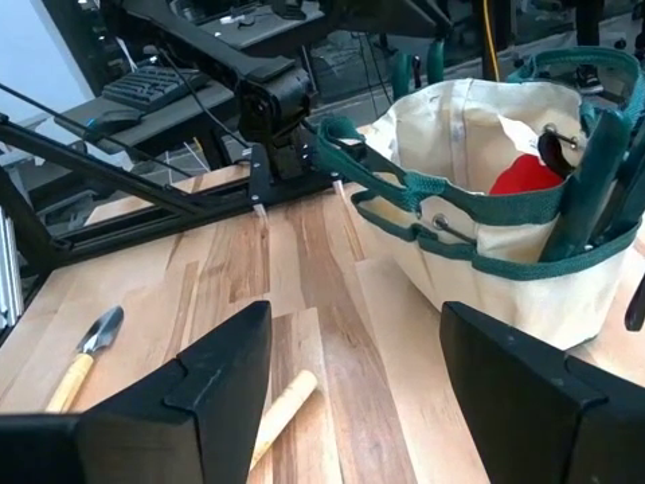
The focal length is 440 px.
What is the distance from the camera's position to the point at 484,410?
0.085m

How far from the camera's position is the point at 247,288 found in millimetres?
453

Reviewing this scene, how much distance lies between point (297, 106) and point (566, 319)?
1.248ft

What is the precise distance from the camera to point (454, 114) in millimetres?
366

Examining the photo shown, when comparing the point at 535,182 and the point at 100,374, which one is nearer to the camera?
the point at 535,182

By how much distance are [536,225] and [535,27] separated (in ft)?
11.848

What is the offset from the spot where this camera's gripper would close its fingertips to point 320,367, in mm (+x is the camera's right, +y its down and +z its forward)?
(-12, 80, 233)

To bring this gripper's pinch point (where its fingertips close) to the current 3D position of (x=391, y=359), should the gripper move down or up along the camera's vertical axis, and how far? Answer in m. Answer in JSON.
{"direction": "down", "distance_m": 0.071}

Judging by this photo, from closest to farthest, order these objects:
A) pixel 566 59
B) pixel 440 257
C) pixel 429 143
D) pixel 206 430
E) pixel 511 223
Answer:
1. pixel 206 430
2. pixel 511 223
3. pixel 440 257
4. pixel 566 59
5. pixel 429 143

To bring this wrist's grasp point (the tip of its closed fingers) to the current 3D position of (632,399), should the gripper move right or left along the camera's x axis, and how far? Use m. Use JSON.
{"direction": "right", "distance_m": 0.032}

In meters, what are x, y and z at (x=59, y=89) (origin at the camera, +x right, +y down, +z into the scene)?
(-1.937, -1.124, 3.184)

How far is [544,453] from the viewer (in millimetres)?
67

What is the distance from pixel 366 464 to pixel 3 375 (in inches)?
15.40

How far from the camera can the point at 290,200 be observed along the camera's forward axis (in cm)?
57.4

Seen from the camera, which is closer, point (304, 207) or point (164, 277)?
point (164, 277)

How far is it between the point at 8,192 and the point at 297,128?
0.373 meters

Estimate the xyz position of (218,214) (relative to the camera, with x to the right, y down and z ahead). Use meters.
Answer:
(-0.140, -0.037, 0.587)

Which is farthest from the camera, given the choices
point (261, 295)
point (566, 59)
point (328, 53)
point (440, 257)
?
point (328, 53)

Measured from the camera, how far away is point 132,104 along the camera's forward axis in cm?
98.1

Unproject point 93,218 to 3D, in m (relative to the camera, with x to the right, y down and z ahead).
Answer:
(-0.367, -0.038, 0.696)

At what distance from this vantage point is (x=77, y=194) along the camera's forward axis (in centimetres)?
188.7

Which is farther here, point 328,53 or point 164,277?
point 328,53

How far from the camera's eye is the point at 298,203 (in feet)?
1.863

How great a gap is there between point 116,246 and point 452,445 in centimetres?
50.8

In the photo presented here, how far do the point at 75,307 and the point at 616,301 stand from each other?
1.778 ft

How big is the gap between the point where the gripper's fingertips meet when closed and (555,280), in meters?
0.161

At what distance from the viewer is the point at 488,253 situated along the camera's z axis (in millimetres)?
238
